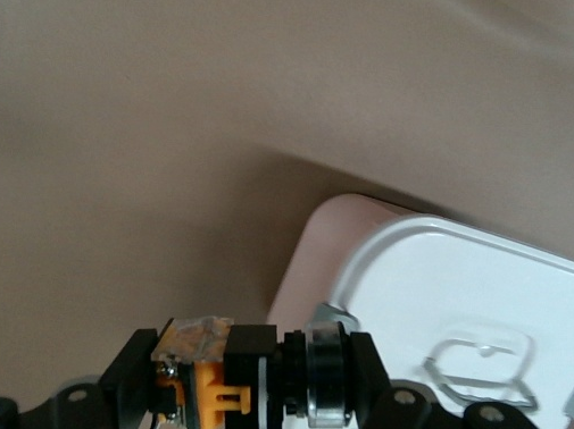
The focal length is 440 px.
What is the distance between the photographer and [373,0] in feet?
1.325

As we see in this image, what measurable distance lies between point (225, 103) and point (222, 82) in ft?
0.063

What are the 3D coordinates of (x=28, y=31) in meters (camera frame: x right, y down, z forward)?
(-0.201, -0.143, 0.332)

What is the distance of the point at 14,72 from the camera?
13.32 inches

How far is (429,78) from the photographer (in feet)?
1.475

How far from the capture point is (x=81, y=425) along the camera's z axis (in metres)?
0.099

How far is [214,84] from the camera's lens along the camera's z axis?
1.274 feet

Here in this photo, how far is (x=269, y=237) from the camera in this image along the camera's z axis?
1.509 ft

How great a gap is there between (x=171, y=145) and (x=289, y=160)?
0.115m

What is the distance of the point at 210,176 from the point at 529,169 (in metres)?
0.384

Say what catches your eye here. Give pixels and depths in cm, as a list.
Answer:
- orange switch (210, 393): 13.7 cm

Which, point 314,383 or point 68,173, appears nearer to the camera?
point 314,383

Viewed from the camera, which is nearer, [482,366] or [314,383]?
[314,383]

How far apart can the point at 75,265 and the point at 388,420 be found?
14.81 inches

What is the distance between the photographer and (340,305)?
1.073ft

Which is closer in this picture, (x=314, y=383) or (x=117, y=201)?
(x=314, y=383)

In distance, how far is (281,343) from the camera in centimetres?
14.8

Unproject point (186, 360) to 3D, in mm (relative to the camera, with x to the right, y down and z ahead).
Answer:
(-31, 46, 139)
